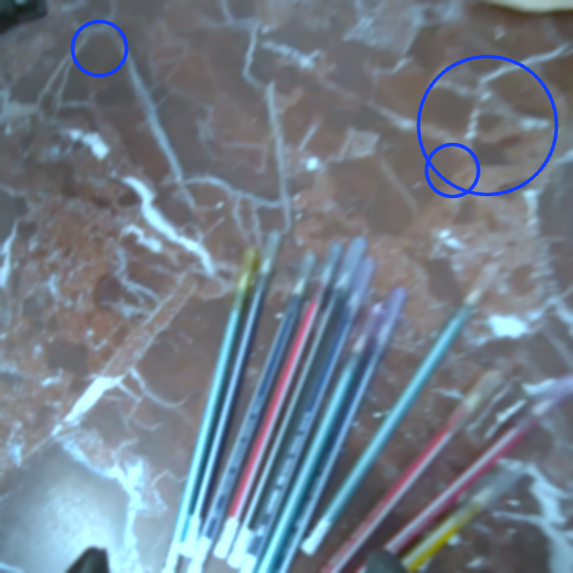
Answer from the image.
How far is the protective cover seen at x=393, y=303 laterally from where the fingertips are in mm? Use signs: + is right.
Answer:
99
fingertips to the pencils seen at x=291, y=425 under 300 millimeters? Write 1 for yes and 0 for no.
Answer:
1
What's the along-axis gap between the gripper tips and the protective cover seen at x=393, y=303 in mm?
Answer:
174
